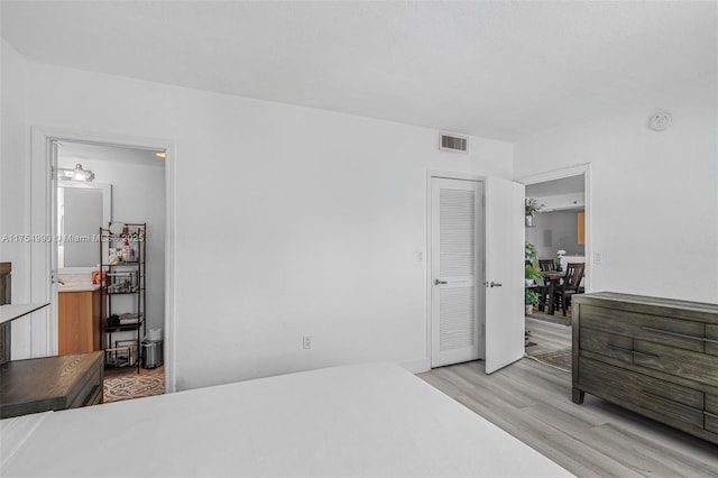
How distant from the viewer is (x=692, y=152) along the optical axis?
8.38 feet

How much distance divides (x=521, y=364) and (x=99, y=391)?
377 cm

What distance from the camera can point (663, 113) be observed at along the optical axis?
106 inches

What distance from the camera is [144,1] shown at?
1726 millimetres

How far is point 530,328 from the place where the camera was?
5.43 meters

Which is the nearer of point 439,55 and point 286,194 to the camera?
point 439,55

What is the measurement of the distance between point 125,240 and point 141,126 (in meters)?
1.85

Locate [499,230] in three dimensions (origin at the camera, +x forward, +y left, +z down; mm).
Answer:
(3678, -1506, -90)

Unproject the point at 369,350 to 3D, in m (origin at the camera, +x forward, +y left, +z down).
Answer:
(3.31, -0.10, 1.08)

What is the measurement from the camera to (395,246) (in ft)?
11.3

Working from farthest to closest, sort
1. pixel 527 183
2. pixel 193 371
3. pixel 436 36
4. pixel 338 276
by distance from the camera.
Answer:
pixel 527 183
pixel 338 276
pixel 193 371
pixel 436 36

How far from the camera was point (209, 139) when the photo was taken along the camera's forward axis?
9.00 feet

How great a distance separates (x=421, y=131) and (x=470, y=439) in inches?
119

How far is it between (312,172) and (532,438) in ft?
8.59

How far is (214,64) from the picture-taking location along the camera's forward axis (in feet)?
7.66

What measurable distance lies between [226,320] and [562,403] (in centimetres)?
282

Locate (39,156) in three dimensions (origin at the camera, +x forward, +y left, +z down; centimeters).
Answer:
(232, 216, -56)

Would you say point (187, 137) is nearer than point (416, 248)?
Yes

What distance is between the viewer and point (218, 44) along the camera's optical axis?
2105mm

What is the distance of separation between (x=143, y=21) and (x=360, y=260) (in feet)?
7.61

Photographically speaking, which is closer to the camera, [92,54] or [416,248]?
[92,54]

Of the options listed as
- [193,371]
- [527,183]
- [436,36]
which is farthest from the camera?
[527,183]

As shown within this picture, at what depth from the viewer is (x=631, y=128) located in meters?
2.94
